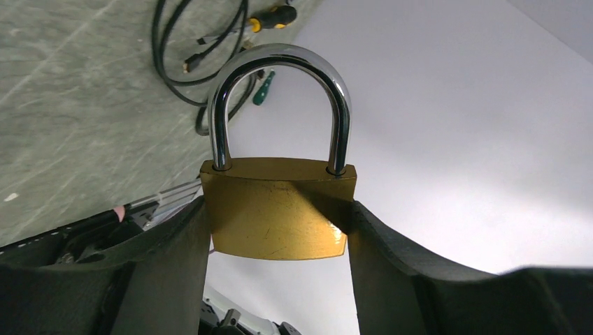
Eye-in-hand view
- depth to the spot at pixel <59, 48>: 8.4 in
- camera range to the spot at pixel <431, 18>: 24.8 in
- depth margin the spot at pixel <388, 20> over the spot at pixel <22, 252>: 12.3 in
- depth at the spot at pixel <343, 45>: 26.2 in
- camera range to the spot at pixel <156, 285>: 3.2 in
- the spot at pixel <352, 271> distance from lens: 5.2 in
